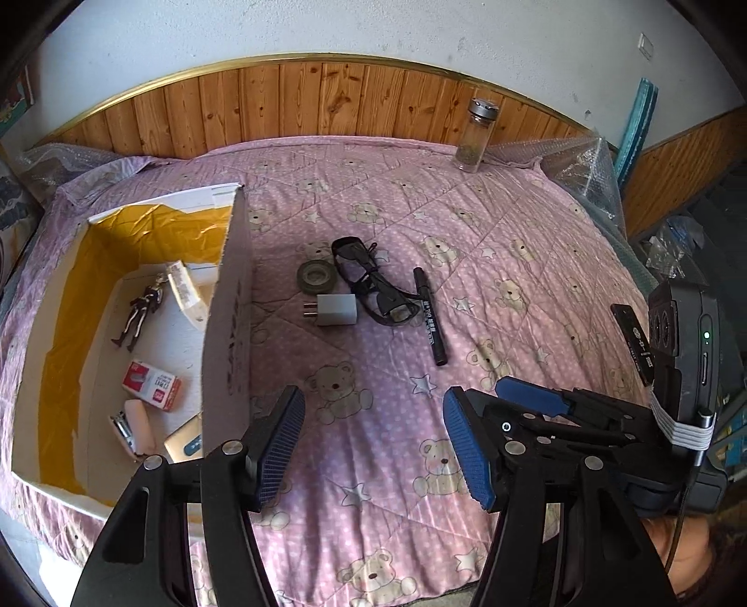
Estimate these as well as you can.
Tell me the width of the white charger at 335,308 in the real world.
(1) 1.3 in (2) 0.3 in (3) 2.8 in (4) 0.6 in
(1)
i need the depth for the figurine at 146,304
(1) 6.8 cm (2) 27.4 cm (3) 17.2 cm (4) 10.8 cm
(2)
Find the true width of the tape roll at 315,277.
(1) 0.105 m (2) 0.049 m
(2)
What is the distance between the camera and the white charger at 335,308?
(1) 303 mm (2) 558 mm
(1)
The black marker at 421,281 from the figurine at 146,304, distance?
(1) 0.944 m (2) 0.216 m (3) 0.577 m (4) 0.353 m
(4)
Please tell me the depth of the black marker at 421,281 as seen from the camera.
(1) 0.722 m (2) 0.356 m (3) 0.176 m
(2)
